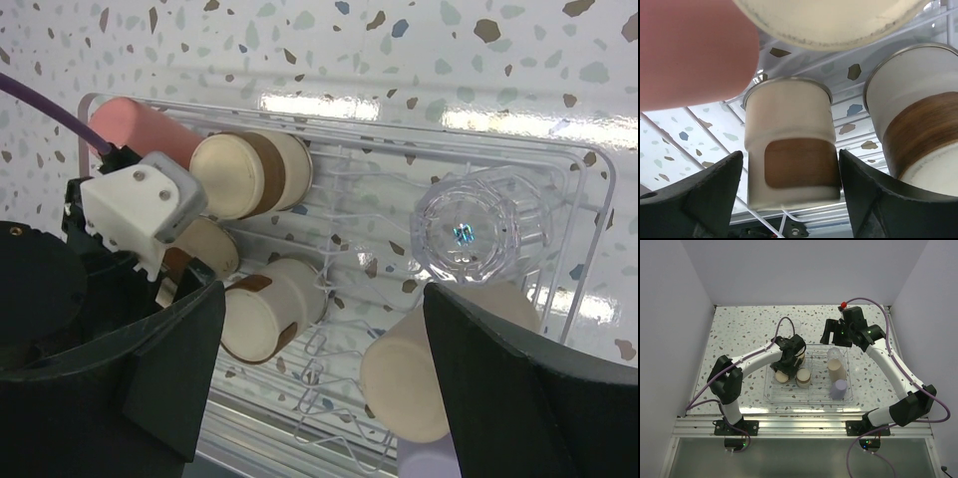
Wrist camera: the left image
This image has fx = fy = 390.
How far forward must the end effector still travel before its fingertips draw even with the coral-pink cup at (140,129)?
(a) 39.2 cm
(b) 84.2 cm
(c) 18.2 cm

c

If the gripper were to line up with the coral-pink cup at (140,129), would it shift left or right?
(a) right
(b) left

b

